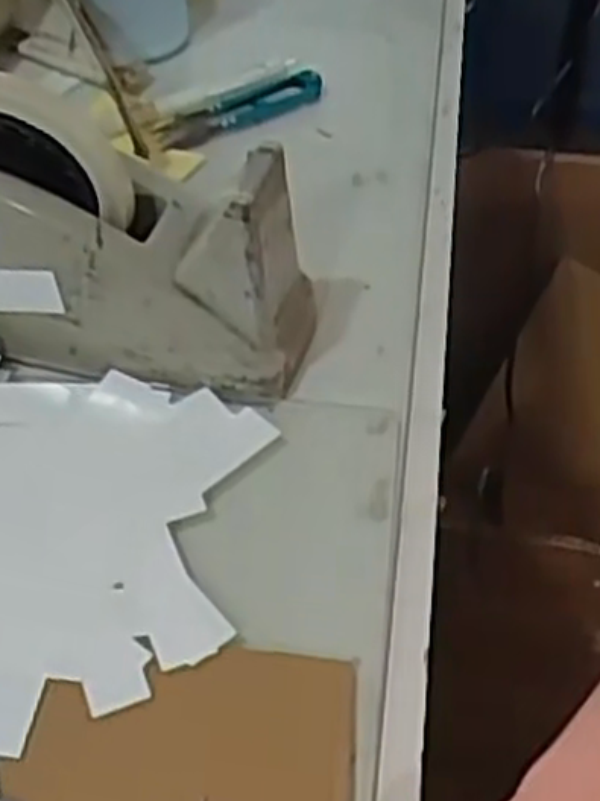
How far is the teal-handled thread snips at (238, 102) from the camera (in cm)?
64.7
